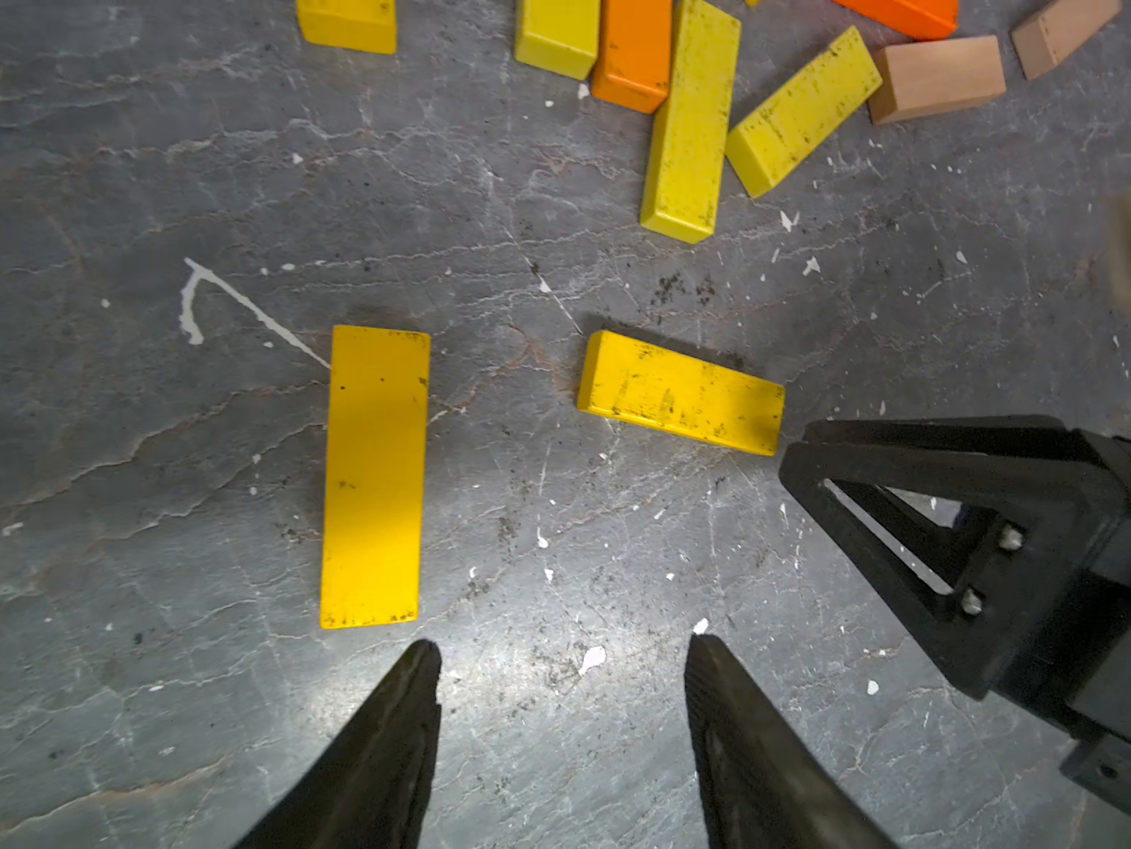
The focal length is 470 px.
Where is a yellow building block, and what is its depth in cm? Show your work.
Position in the image: (818, 98)
Opposite edges: (781, 87), (826, 137)
Apparent size = √((826 - 781)² + (137 - 87)²) = 67 px
Real size ≈ 3.0 cm
Distance = focal length · real size / apparent size = 470 · 3.0 / 67 = 21.0 cm
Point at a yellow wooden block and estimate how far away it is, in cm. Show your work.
Position in the image: (681, 192)
Opposite edges: (656, 115), (728, 126)
Apparent size = √((728 - 656)² + (126 - 115)²) = 73 px
Real size ≈ 3.2 cm
Distance = focal length · real size / apparent size = 470 · 3.2 / 73 = 20.6 cm
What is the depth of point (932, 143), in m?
0.261
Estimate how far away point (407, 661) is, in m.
0.084
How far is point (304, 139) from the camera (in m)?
0.160
